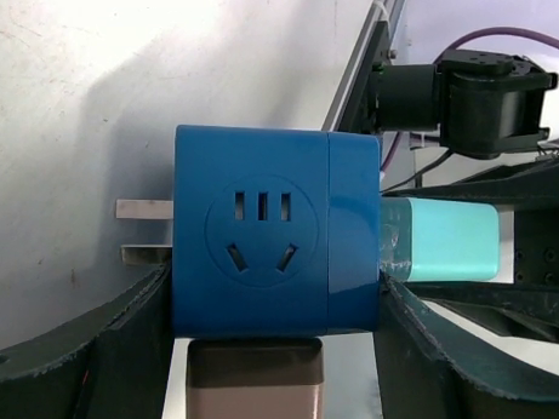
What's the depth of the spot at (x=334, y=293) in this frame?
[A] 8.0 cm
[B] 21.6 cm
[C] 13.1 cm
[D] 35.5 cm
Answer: [C] 13.1 cm
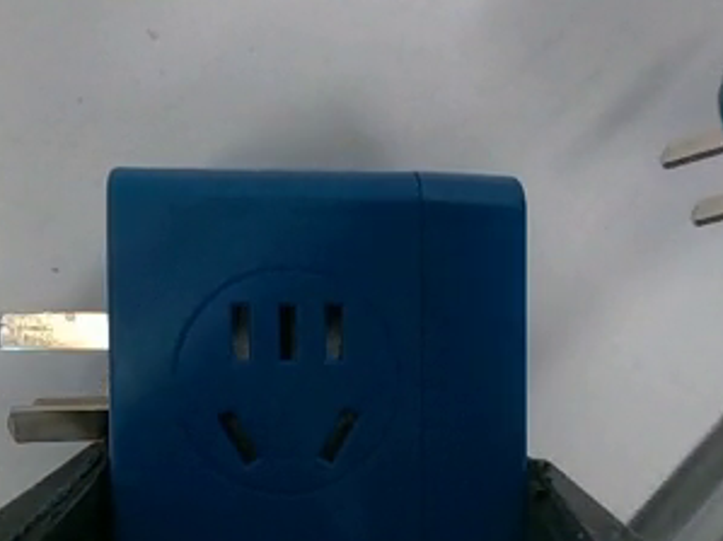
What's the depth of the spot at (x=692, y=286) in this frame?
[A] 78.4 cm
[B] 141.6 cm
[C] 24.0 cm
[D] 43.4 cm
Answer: [C] 24.0 cm
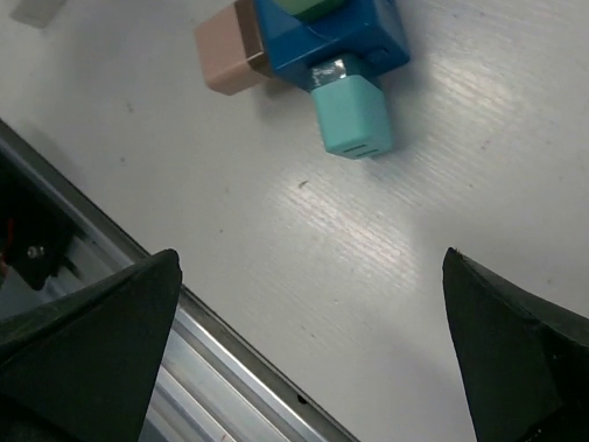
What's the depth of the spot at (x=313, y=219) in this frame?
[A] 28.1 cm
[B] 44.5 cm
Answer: [A] 28.1 cm
